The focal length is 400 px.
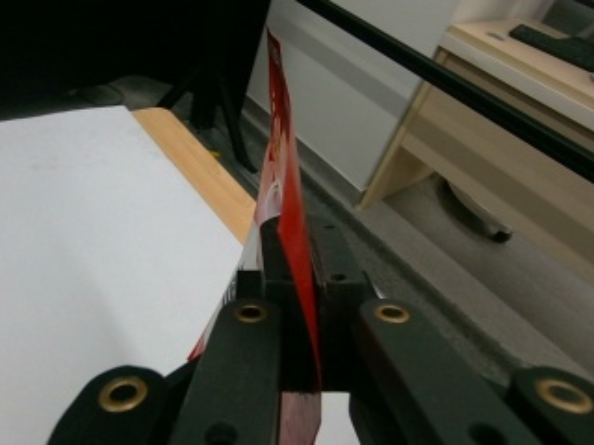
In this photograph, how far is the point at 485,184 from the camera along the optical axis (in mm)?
1324

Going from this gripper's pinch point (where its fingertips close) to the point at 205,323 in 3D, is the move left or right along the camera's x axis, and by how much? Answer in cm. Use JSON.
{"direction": "left", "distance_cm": 9.9}

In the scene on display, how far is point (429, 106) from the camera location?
1367 millimetres

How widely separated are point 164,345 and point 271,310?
37.0 cm

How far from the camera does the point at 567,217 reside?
1194 millimetres

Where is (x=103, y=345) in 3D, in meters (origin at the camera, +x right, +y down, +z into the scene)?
(-0.191, 0.122, 0.380)

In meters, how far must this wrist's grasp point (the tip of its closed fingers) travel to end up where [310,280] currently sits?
0.03

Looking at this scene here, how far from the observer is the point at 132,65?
5.363 ft

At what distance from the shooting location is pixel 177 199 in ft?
1.82

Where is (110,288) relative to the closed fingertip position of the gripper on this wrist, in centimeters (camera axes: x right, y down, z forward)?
(-20.4, 6.6, 31.3)

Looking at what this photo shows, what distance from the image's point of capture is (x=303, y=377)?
0.263ft

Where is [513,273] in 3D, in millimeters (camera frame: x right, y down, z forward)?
(843, 201, 1656)

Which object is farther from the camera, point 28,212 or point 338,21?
point 338,21

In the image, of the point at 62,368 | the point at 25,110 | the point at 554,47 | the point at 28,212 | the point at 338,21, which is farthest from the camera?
the point at 25,110

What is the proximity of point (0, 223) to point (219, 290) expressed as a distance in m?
0.27

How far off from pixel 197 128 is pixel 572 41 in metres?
1.37

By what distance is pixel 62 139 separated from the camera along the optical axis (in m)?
0.57

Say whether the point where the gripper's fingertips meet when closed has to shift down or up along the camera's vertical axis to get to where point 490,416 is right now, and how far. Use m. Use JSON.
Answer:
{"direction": "down", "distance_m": 0.017}

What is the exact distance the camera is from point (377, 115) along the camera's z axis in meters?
1.49

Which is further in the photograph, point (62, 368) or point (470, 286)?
point (470, 286)

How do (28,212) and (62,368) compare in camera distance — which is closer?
(62,368)

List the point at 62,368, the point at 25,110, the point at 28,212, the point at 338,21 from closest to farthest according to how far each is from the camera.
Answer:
the point at 62,368 < the point at 28,212 < the point at 338,21 < the point at 25,110

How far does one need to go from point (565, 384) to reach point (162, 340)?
0.40m

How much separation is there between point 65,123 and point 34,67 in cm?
102.5

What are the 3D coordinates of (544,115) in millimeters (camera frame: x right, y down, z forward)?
(665, -288, 1144)

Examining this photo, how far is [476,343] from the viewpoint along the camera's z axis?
53.08 inches

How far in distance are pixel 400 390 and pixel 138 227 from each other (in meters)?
0.49
